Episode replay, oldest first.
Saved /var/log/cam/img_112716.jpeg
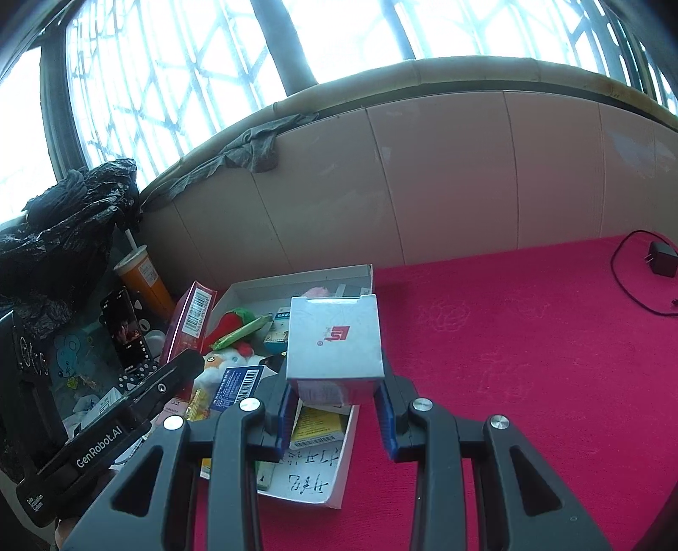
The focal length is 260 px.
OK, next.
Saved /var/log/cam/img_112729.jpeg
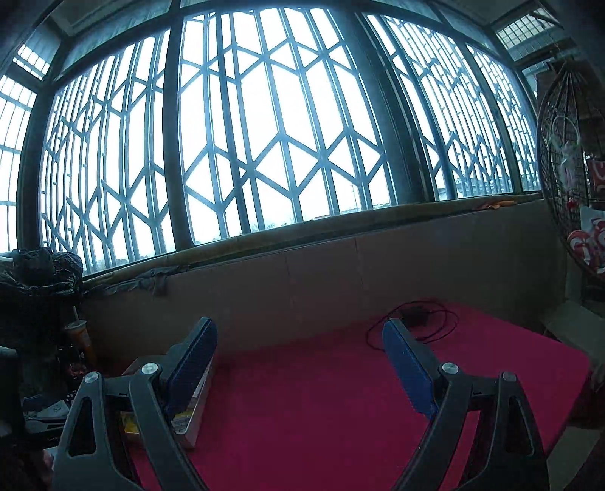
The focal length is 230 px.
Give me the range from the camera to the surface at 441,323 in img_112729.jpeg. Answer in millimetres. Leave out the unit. 500
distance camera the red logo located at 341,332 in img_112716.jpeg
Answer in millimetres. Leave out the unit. 89
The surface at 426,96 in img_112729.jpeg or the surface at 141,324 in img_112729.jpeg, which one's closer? surface at 141,324 in img_112729.jpeg
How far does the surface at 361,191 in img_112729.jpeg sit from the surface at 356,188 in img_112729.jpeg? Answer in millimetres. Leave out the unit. 23
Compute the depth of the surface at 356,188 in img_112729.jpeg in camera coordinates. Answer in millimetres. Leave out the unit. 867
